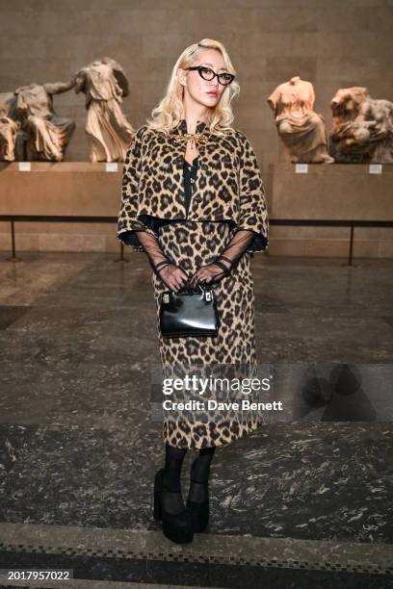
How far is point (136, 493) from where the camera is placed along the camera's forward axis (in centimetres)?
253

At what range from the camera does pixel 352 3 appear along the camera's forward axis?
43.2ft

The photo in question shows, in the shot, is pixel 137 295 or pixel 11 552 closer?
pixel 11 552

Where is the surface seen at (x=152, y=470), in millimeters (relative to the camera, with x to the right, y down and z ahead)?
(-205, 823, 2732)

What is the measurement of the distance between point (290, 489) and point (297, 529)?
296mm

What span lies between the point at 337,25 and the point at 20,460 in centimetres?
1318

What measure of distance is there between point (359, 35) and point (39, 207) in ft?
27.9

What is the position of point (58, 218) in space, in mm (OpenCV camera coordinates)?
(-2336, -1278, 9867)

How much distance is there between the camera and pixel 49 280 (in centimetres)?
729

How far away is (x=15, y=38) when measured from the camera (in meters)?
13.8

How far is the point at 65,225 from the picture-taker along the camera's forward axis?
1004 centimetres

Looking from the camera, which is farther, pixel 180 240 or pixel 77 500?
pixel 77 500

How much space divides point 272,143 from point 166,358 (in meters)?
12.6

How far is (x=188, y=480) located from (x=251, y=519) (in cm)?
40

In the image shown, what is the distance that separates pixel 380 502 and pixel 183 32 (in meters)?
13.1

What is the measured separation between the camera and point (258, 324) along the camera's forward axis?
521cm

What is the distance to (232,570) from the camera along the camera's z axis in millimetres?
2051

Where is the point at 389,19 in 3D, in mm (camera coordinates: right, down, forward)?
(4363, -6212, 13188)

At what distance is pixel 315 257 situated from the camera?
31.1ft

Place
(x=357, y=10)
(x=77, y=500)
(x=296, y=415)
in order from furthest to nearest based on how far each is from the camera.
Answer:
(x=357, y=10), (x=296, y=415), (x=77, y=500)

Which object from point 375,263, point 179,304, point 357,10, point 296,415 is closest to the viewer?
point 179,304

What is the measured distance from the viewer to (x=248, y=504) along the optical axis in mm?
2461

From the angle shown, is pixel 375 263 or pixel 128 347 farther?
pixel 375 263
